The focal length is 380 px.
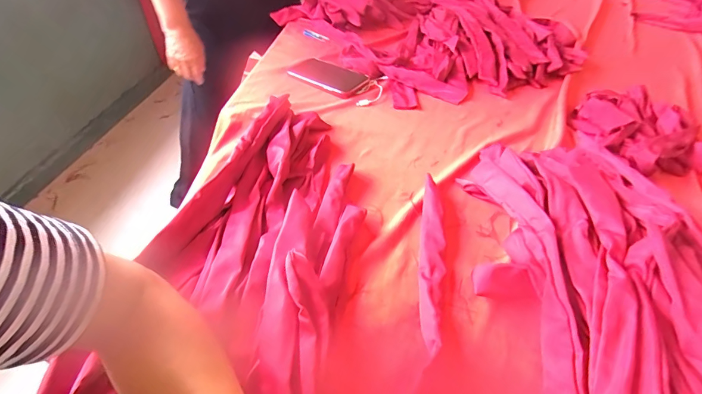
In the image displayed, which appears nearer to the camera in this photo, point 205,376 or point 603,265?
point 205,376

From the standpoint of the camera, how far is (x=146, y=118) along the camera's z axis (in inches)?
84.67

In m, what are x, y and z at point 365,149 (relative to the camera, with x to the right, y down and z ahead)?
(0.022, -0.071, 0.567)

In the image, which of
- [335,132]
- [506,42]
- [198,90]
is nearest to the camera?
[335,132]

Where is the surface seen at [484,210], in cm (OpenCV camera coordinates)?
(16.7, 1.7, 47.1)

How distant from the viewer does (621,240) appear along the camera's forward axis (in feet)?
1.189

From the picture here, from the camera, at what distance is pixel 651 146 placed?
1.703ft

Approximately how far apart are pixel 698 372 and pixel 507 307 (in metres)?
0.138

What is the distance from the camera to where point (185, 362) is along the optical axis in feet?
0.858

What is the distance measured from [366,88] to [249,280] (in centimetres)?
45.1

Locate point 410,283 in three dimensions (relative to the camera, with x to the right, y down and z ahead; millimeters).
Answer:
(60, 88, 384)

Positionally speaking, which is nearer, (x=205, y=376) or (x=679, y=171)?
(x=205, y=376)

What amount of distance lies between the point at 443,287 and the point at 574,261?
12.6cm

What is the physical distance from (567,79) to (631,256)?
56.7cm

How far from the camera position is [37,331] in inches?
9.19

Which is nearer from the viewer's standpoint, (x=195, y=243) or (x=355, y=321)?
(x=355, y=321)

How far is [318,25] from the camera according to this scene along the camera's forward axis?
3.044 feet

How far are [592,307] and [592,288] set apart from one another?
0.018 meters

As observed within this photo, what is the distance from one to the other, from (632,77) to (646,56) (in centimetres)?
6.8

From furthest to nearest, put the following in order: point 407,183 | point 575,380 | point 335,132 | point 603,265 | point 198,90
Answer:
point 198,90, point 335,132, point 407,183, point 603,265, point 575,380

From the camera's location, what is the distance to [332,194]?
0.461 m

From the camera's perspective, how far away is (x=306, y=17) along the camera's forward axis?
96.1 centimetres

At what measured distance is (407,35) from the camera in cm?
91.7
